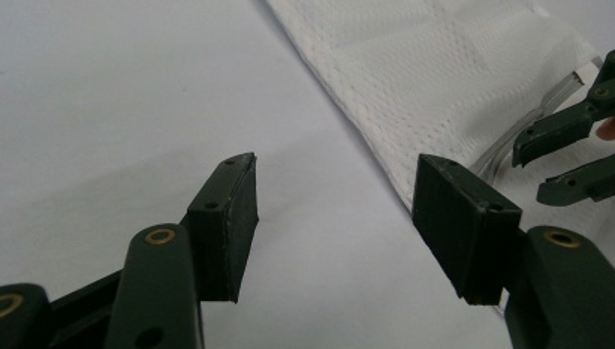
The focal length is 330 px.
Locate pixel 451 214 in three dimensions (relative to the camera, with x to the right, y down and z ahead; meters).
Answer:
(0.037, 0.010, 0.084)

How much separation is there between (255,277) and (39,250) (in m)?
0.077

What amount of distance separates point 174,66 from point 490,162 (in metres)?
0.195

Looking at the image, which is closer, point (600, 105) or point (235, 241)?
point (235, 241)

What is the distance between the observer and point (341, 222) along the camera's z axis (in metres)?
0.157

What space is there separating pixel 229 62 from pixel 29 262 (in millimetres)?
121

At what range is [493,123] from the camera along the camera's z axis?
0.717ft

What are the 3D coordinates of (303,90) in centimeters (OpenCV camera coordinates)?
(-0.3, -4.6, 18.0)

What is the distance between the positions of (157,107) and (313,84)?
83 millimetres

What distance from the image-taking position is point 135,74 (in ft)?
0.489

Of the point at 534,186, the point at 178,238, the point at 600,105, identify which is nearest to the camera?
the point at 178,238

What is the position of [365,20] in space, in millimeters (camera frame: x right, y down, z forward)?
(39, -104, 219)

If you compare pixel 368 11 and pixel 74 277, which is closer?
pixel 74 277

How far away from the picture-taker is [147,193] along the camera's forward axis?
13.1cm

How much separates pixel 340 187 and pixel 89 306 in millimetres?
120

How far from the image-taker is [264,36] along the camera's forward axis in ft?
0.605

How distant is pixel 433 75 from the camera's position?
0.224 meters

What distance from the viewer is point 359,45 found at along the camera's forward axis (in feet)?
0.681

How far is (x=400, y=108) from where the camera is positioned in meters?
0.199

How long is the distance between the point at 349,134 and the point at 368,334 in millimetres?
100

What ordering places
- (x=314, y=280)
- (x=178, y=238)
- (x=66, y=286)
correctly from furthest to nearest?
1. (x=314, y=280)
2. (x=66, y=286)
3. (x=178, y=238)

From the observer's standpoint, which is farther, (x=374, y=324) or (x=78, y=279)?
(x=374, y=324)

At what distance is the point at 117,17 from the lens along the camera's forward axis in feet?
0.513
